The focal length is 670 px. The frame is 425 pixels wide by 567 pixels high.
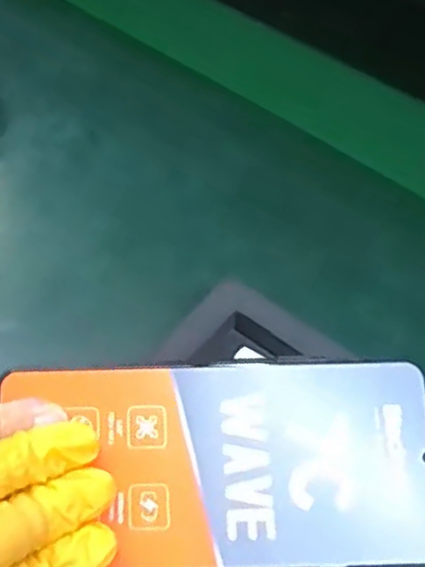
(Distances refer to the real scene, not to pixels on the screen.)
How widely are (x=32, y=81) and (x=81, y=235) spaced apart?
162 millimetres

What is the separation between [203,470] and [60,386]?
60 millimetres

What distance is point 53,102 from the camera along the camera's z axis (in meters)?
0.527

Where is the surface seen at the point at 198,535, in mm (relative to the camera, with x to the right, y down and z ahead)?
(-6, 88, 238)

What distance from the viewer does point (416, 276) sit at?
1.543 feet

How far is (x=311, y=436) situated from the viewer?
252 millimetres

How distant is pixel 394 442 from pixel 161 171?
0.290m

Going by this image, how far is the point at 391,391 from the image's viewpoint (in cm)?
26.1

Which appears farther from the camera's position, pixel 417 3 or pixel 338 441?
pixel 417 3

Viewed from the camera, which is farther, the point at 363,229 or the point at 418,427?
the point at 363,229

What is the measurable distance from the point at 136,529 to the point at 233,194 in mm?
285

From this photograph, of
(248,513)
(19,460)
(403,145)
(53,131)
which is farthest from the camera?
(403,145)

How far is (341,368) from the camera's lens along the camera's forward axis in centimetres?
26.1

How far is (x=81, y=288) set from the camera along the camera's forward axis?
0.434 m

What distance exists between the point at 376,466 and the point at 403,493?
0.042 ft

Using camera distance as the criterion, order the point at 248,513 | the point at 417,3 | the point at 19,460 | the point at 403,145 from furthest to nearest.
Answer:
1. the point at 417,3
2. the point at 403,145
3. the point at 248,513
4. the point at 19,460

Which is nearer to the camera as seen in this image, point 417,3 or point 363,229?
point 363,229

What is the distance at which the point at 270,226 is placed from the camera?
1.538 ft

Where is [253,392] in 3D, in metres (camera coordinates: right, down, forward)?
(0.015, 0.041, 0.255)

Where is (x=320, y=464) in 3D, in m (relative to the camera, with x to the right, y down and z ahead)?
(0.038, 0.065, 0.250)

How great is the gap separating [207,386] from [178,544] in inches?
2.23

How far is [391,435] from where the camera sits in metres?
0.256

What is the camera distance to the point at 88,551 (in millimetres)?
222
